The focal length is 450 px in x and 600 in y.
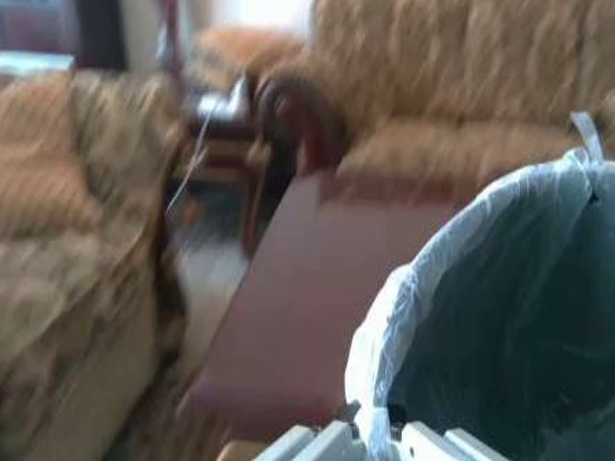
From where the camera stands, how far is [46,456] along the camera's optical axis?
0.938 m

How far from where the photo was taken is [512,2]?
208.4 cm

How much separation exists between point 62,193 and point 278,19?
170.8 centimetres

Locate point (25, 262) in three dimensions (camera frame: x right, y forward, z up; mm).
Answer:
(-595, 1001, -52)

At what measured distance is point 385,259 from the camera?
0.904 metres

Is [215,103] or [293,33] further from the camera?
[293,33]

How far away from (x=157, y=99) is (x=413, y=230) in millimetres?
806

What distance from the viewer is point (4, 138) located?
46.80 inches

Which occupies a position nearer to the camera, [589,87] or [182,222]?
[182,222]

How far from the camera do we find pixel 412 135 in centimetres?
191.0

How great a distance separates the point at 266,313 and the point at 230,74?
5.106ft

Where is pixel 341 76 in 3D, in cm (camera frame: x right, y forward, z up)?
(14.2, 182.8, 46.5)

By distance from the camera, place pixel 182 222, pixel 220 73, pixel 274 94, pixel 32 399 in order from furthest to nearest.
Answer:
pixel 220 73 > pixel 274 94 > pixel 182 222 > pixel 32 399

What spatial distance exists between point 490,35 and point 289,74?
1045 mm

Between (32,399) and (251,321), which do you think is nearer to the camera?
(251,321)

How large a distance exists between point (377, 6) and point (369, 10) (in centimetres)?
4.2

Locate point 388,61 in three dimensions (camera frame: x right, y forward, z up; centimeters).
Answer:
(40.0, 220.0, 62.0)

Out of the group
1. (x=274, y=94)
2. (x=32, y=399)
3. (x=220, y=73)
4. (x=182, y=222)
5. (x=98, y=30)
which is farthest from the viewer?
(x=98, y=30)

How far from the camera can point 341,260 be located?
900mm

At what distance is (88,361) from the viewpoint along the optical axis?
1.008 m

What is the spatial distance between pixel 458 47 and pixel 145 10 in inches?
69.89

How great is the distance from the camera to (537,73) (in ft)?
6.850

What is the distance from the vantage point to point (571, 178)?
0.764 feet
